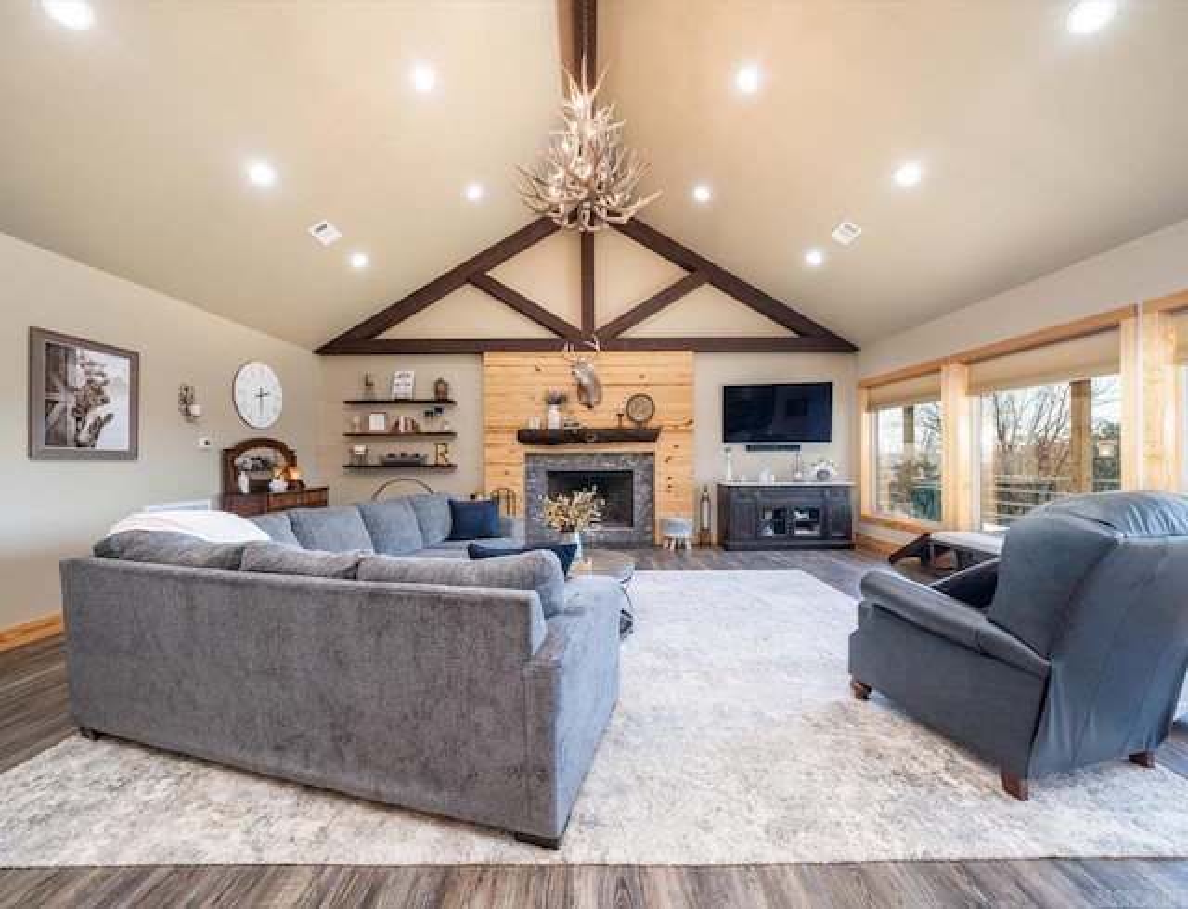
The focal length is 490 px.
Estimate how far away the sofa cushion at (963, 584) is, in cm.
200.4
